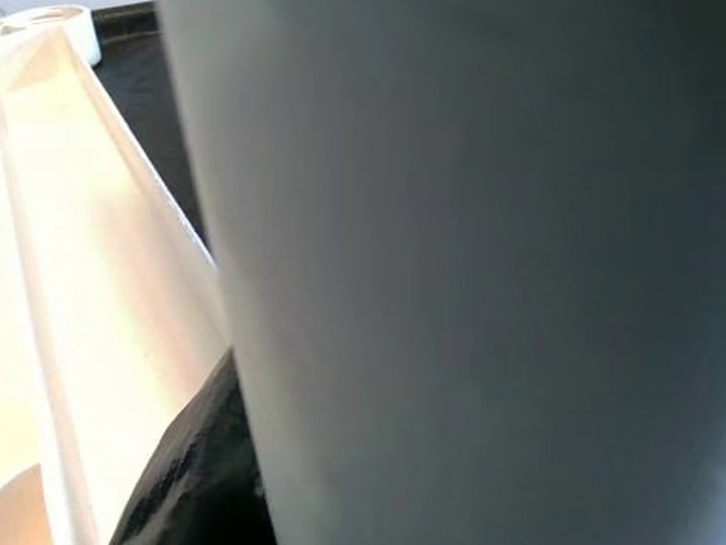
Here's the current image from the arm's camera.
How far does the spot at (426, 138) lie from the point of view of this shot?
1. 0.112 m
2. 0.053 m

2

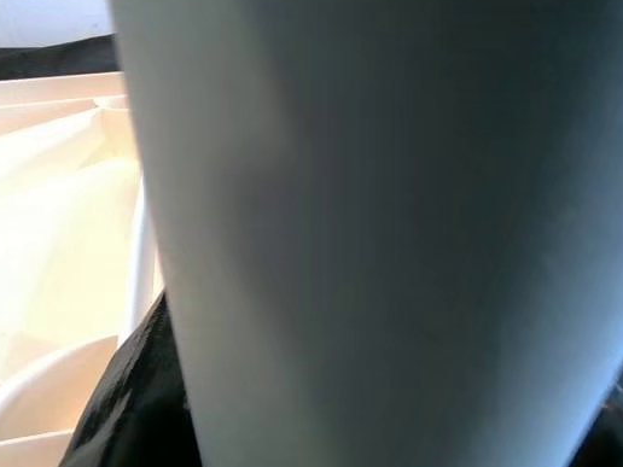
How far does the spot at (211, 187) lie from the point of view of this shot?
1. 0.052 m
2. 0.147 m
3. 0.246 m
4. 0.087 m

1

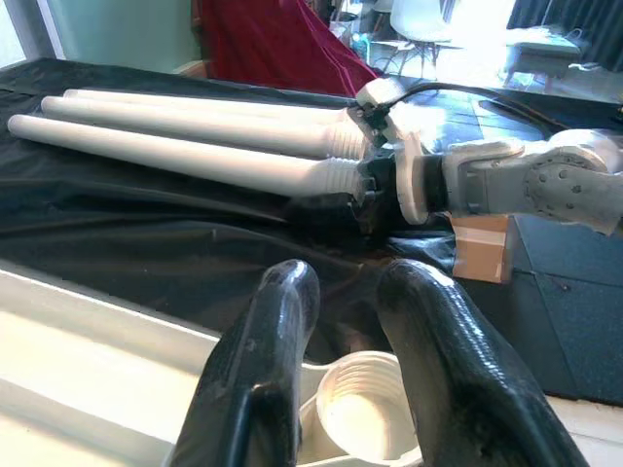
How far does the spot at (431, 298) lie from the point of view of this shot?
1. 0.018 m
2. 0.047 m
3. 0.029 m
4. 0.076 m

4

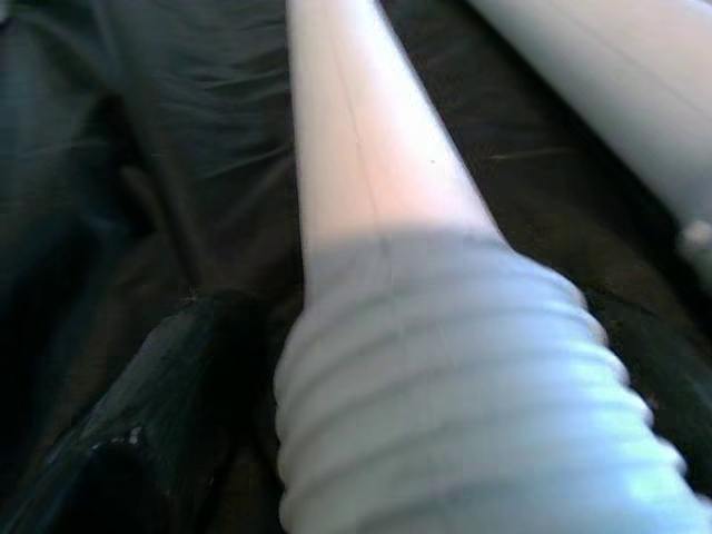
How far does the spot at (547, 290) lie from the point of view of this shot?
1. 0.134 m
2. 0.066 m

2

